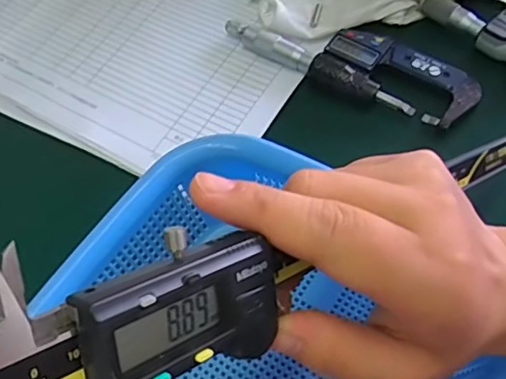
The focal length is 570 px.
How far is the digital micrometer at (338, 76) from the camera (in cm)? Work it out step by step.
Opposite edges: (227, 21), (476, 106)
Physical size ≈ 19.3 cm
Size in pixels = √((476 − 227)² + (106 − 21)²) = 263 px
Distance from the camera = focal length × physical size / size in pixels = 570 × 19.3 / 263 = 41.8 cm
